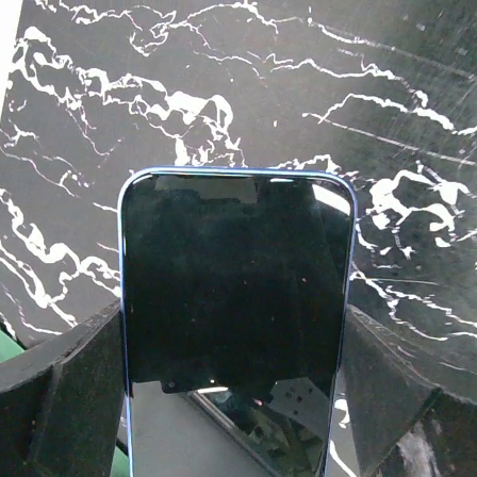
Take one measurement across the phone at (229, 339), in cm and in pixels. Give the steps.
True size ≈ 7.0 cm
Endpoints: (124, 339), (341, 339)
Apparent size = 341 - 124 = 217 px
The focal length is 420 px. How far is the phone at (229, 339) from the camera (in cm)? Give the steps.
Depth = focal length × true size / apparent size = 420 × 7.0 / 217 = 13.5 cm
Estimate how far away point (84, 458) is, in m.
0.10
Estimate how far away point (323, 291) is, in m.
0.13
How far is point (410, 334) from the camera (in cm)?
21.1
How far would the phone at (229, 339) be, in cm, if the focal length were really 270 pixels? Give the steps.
Depth = focal length × true size / apparent size = 270 × 7.0 / 217 = 8.7 cm
